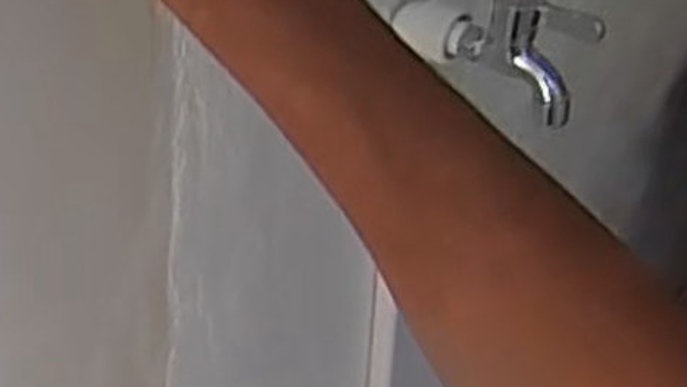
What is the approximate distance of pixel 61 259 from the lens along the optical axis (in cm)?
53.2

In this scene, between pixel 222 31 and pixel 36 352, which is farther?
pixel 36 352

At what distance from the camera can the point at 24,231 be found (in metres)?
0.498

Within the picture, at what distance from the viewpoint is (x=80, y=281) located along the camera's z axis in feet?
1.808

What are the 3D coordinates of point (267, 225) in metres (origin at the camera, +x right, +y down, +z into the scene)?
(-0.047, 0.020, 0.678)

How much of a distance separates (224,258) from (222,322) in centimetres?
4.9

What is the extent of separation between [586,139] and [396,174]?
47.45 inches

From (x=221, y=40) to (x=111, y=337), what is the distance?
0.889ft

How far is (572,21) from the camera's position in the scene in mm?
661

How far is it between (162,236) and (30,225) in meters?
0.111

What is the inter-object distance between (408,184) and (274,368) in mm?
428

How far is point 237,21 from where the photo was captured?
0.363m

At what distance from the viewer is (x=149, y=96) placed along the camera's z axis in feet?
1.820

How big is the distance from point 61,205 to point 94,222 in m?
0.034

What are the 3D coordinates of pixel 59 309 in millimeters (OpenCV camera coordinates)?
(-142, 58, 543)

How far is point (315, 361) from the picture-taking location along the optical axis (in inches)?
31.51

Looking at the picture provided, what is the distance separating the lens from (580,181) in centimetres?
155.3

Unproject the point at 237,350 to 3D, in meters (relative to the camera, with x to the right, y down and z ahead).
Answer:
(-0.069, 0.103, 0.711)

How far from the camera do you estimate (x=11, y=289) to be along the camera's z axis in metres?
0.501
